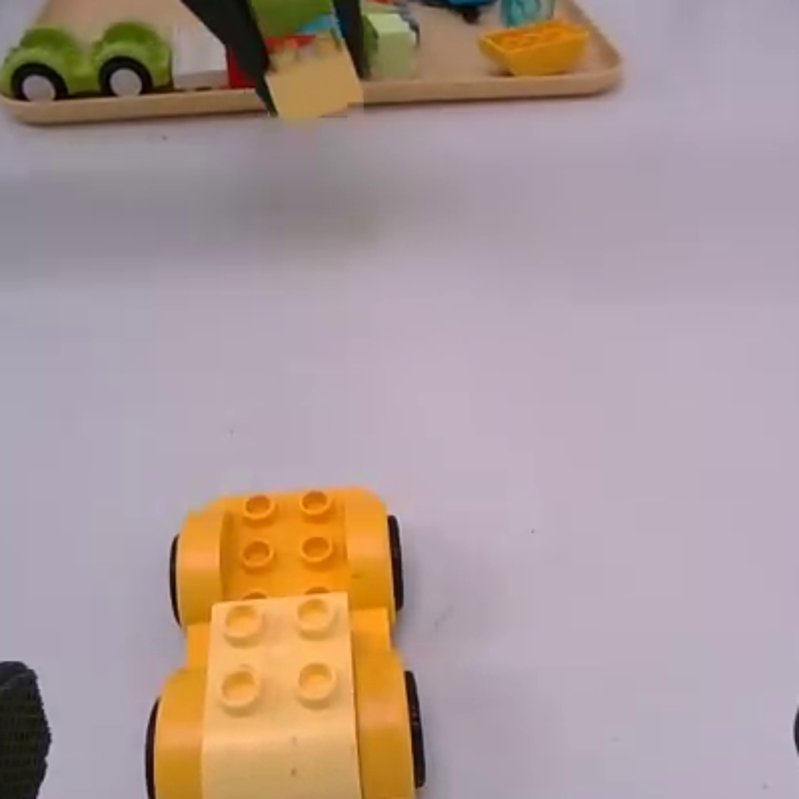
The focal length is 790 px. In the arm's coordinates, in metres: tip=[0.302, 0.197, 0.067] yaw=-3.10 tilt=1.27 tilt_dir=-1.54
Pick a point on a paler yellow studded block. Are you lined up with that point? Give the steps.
Paler yellow studded block: at (282, 714)
Going straight down, the gripper lands: below the image
Error right in the image ~ -0.027 m
Error up in the image ~ 0.032 m
Image right, in the arm's axes = (cos(yaw), sin(yaw)) = (cos(-3.10), sin(-3.10)) = (-0.999, -0.042)
Image up, in the arm's axes = (-sin(yaw), cos(yaw)) = (0.042, -0.999)
Move = error right * image right + error up * image up = -0.027 * (-0.999, -0.042) + 0.032 * (0.042, -0.999) = (0.028, -0.031) m
Target = tip + move = (0.302, 0.197) + (0.028, -0.031) = (0.330, 0.166) m
Length of the move = sqrt(0.028**2 + (-0.031)**2) = 0.042 m
Lined up (within 0.02 m)? 0.042 >= 0.02, so no
